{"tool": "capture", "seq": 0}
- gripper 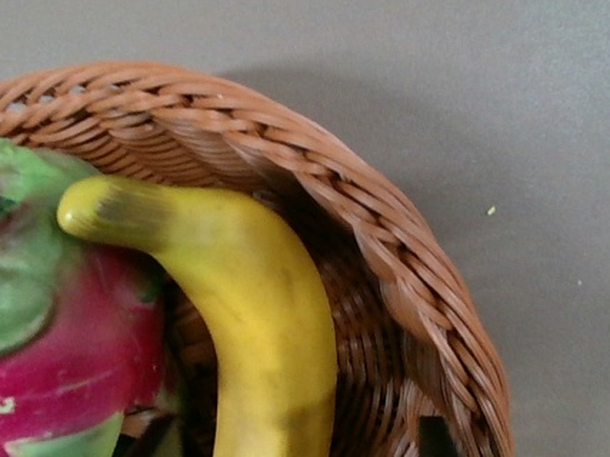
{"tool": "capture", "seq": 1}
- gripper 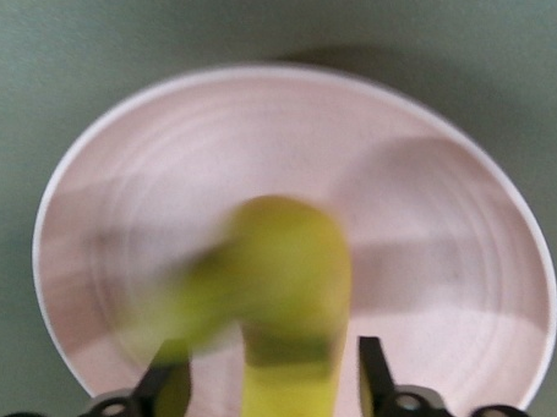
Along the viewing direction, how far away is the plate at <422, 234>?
Its depth is about 16.7 centimetres.
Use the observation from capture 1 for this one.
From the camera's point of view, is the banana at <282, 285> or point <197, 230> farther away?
I'd go with point <197, 230>.
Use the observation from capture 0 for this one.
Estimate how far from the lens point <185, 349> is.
22.8 centimetres or so.
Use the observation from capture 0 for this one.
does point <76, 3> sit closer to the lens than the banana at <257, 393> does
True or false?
False
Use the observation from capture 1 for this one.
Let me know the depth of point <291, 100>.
Point <291, 100> sits about 15.3 centimetres away.
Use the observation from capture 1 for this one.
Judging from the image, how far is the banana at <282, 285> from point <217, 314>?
About 2.1 centimetres apart.
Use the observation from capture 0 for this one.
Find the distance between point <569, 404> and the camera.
Estimated at 21.0 centimetres.
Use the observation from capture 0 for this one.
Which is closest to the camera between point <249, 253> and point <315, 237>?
Point <249, 253>, it seems.
